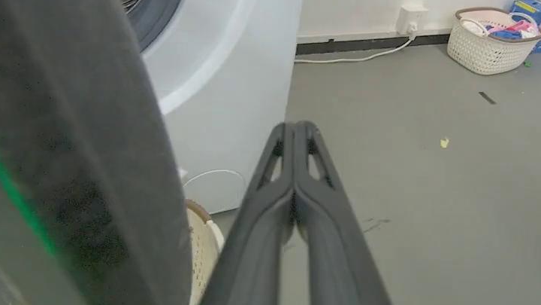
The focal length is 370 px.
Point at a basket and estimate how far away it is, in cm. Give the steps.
Position in the image: (490, 55)
Opposite edges: (451, 34), (532, 49)
Apparent size = √((532 − 451)² + (49 − 34)²) = 82 px
Physical size ≈ 27.9 cm
Depth = focal length × physical size ÷ apparent size = 370 × 27.9 ÷ 82 = 125.9 cm
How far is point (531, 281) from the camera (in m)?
0.661
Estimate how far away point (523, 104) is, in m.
1.138
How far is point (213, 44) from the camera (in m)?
0.452
